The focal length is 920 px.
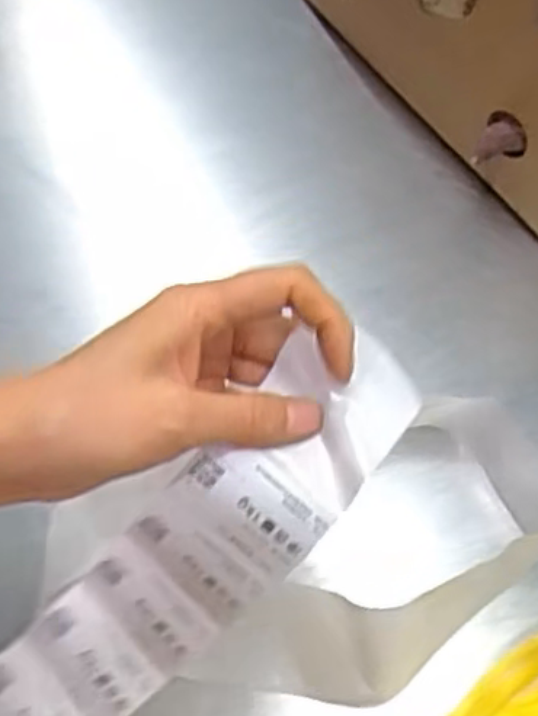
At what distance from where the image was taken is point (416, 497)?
0.566m

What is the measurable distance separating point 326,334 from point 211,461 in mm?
70

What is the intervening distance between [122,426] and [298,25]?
51.8 centimetres

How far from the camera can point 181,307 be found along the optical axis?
360mm

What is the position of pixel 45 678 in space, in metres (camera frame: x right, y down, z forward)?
(-0.105, 0.150, 0.441)

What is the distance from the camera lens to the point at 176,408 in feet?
1.138

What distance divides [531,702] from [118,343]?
303 millimetres

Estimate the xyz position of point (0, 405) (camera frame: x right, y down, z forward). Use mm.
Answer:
(-100, 17, 344)

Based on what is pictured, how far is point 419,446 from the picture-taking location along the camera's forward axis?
1.892 feet

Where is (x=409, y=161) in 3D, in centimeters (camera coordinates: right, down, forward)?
(10.8, -15.1, 70.1)

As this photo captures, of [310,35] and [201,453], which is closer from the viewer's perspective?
[201,453]

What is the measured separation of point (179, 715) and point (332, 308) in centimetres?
27.2

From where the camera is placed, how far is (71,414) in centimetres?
34.1

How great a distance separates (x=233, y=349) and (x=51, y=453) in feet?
0.294

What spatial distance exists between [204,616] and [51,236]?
34.9cm

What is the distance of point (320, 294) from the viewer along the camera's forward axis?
361mm

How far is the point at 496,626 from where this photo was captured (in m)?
0.538

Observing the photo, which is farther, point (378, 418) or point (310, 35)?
point (310, 35)

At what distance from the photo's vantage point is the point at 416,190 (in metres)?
0.685

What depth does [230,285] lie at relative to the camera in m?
0.359
